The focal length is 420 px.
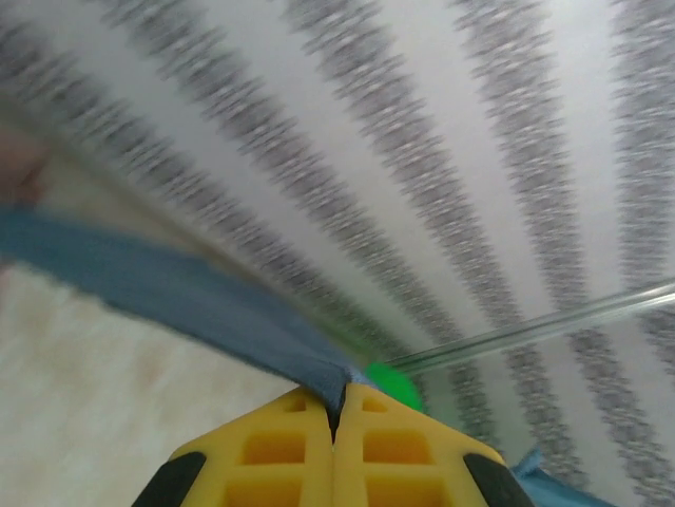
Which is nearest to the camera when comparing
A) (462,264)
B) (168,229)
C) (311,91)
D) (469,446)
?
(469,446)

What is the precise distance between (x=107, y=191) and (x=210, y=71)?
21.2cm

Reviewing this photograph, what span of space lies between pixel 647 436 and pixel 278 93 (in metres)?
0.856

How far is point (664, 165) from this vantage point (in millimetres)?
573

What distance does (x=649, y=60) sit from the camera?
1.457ft

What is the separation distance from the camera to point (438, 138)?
0.507 meters

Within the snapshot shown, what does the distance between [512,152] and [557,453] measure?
61.8cm

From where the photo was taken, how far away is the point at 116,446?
0.408m

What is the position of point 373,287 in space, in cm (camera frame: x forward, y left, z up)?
(77.2, -8.0, -5.7)

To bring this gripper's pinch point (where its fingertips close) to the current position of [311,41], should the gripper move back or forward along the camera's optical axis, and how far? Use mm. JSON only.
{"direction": "forward", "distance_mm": 307}

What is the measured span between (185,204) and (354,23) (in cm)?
31.6

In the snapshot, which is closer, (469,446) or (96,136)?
(469,446)

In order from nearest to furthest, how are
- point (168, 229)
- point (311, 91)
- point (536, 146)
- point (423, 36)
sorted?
1. point (423, 36)
2. point (311, 91)
3. point (536, 146)
4. point (168, 229)

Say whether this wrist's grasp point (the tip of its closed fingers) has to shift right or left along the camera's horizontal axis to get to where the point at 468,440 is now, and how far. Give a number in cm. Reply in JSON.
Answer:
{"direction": "right", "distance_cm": 2.2}

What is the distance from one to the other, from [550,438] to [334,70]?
0.805 metres

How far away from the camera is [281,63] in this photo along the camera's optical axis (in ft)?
1.364

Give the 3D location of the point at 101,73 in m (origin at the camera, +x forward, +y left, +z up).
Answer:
(0.407, 0.227, 0.182)

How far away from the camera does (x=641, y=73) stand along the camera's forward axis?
0.455 metres

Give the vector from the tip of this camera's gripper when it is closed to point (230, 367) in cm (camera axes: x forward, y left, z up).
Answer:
(49.9, 14.4, -12.3)

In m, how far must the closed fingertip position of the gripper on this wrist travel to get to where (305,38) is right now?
0.390

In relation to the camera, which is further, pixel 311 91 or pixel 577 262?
pixel 577 262

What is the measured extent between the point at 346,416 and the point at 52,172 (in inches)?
19.92

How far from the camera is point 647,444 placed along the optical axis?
29.05 inches

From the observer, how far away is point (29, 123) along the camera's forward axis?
1.453ft

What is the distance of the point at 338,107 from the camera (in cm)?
46.1

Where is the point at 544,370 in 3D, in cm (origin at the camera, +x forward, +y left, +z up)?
(88.3, -45.9, -24.2)

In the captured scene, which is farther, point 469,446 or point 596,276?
point 596,276
